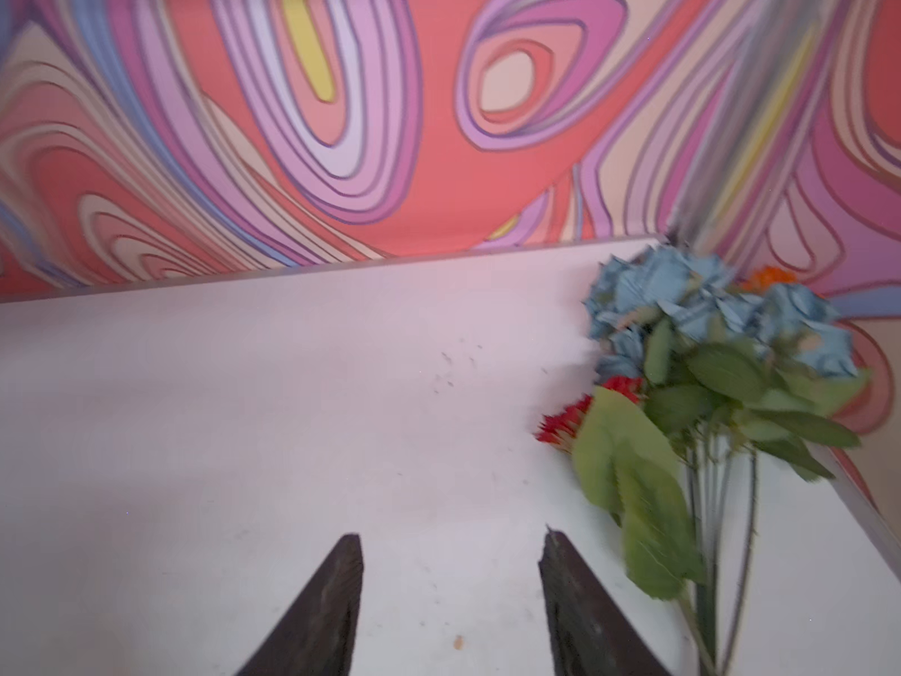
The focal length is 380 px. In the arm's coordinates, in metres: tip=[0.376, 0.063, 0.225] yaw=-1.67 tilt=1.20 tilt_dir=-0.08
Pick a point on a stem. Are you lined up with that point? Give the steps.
Stem: pixel (752, 515)
Where the gripper would land if lowered vertically: (463, 644)
Offset right in the picture ≈ 0.227 m
Offset up in the picture ≈ 0.072 m
Picture right, in the arm's axes = (cos(yaw), sin(yaw)) = (cos(-1.67), sin(-1.67)) = (-0.099, -0.995)
Picture up, in the arm's axes = (-sin(yaw), cos(yaw)) = (0.995, -0.099)
Move = offset right * picture right + offset up * picture up = 0.227 * (-0.099, -0.995) + 0.072 * (0.995, -0.099) = (0.049, -0.233) m
New position = tip + move = (0.376, 0.063) + (0.049, -0.233) = (0.425, -0.170) m
Length of the move = sqrt(0.049^2 + (-0.233)^2) = 0.238 m
Lined up (within 0.02 m)? 0.238 >= 0.02, so no
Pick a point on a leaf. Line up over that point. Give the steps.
Leaf: pixel (722, 369)
Where the gripper would land if lowered vertically: (463, 644)
Offset right in the picture ≈ 0.189 m
Offset up in the picture ≈ 0.134 m
Picture right, in the arm's axes = (cos(yaw), sin(yaw)) = (cos(-1.67), sin(-1.67)) = (-0.099, -0.995)
Picture up, in the arm's axes = (-sin(yaw), cos(yaw)) = (0.995, -0.099)
Move = offset right * picture right + offset up * picture up = 0.189 * (-0.099, -0.995) + 0.134 * (0.995, -0.099) = (0.115, -0.201) m
New position = tip + move = (0.376, 0.063) + (0.115, -0.201) = (0.491, -0.138) m
Length of the move = sqrt(0.115^2 + (-0.201)^2) = 0.232 m
Lined up before the move (within 0.02 m)? 0.232 >= 0.02, so no
